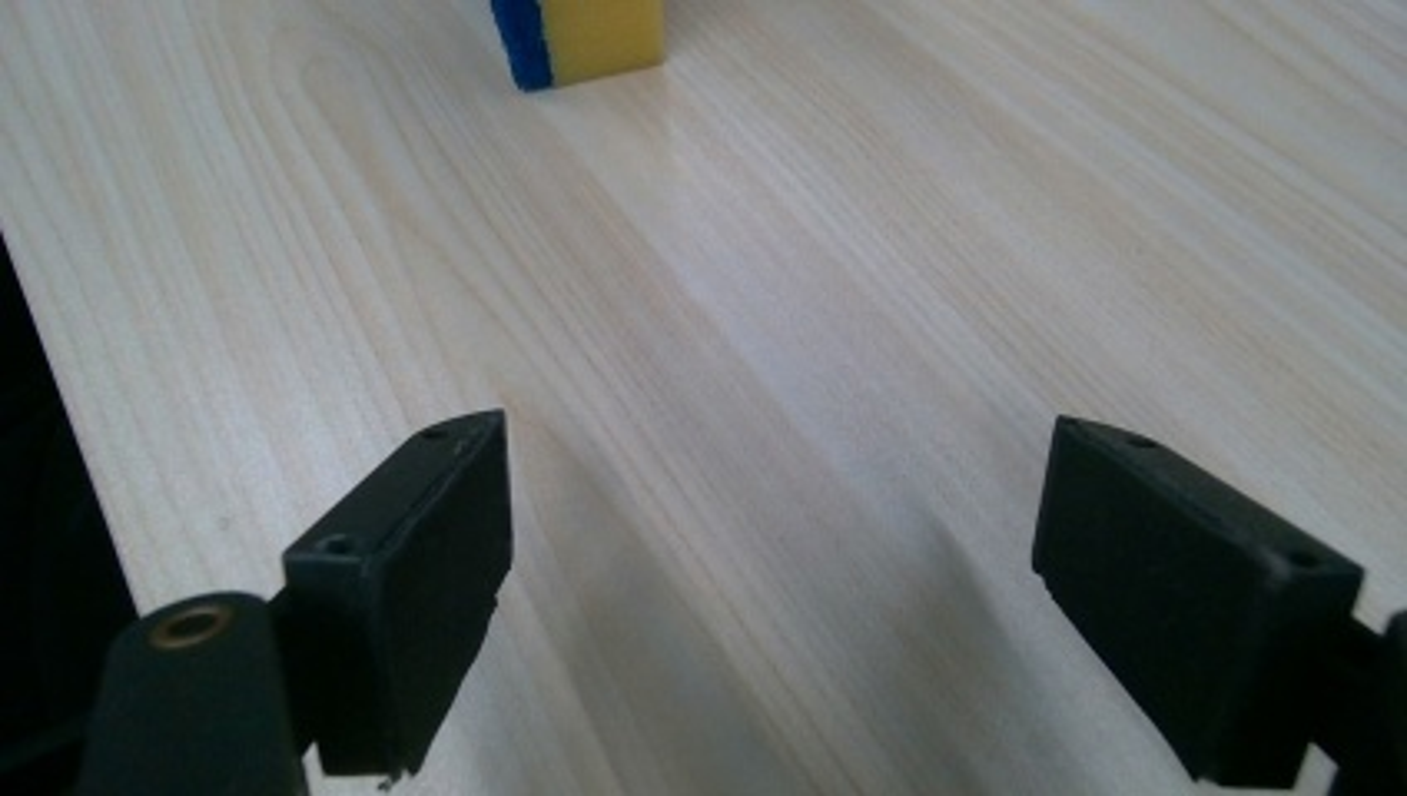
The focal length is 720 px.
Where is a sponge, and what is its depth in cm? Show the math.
Position in the image: (572, 41)
Endpoints: (506, 46), (662, 46)
Size in pixels = 662 - 506 = 156 px
Real size ≈ 3.4 cm
Depth = focal length · real size / size in pixels = 720 · 3.4 / 156 = 15.7 cm
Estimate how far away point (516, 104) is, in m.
0.16
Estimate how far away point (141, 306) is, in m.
0.14
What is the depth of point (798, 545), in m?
0.12
